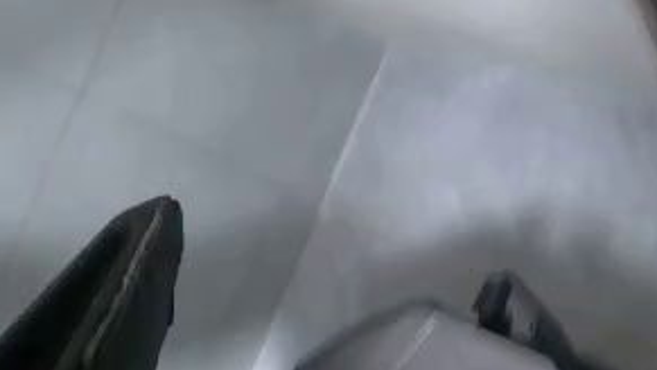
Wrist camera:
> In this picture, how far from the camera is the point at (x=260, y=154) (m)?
Approximately 0.942 meters
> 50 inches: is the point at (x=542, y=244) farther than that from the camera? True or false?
False
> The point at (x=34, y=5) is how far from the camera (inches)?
Approximately 27.5 inches
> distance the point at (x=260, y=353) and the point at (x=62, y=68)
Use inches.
Approximately 19.7 inches
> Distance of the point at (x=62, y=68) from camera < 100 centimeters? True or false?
True
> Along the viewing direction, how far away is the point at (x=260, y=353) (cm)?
Approximately 106.1 centimeters
